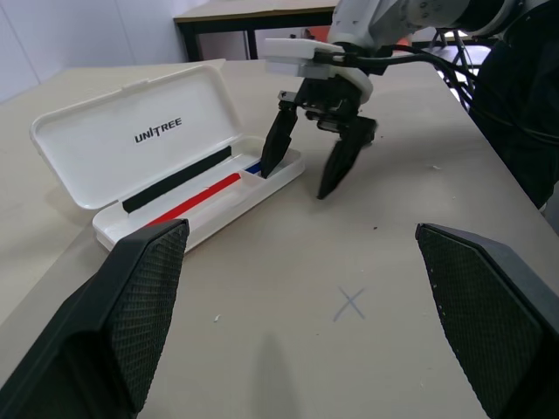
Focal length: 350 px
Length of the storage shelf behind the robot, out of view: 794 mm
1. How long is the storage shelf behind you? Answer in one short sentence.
The storage shelf is 794 mm long.
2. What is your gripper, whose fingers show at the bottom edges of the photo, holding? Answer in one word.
Nothing
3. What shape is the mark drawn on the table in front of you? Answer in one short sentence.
The mark is shaped like an X.
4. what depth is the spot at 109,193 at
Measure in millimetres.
Looks like 298 millimeters.
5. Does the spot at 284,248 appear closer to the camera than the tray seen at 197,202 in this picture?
yep
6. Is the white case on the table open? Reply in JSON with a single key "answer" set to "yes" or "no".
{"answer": "yes"}
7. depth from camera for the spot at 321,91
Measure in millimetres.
297 millimeters or so.
